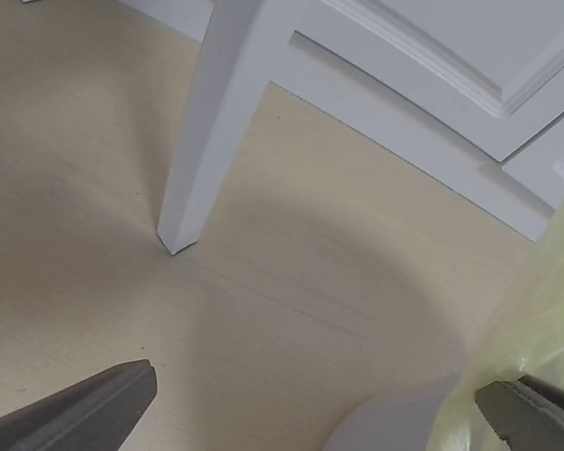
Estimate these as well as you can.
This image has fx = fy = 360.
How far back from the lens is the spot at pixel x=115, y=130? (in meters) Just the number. 0.316
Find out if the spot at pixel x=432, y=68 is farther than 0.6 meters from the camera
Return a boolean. False
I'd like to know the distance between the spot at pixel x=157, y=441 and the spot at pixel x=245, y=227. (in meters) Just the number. 0.187
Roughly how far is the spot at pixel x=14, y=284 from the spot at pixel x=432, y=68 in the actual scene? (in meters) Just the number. 0.430
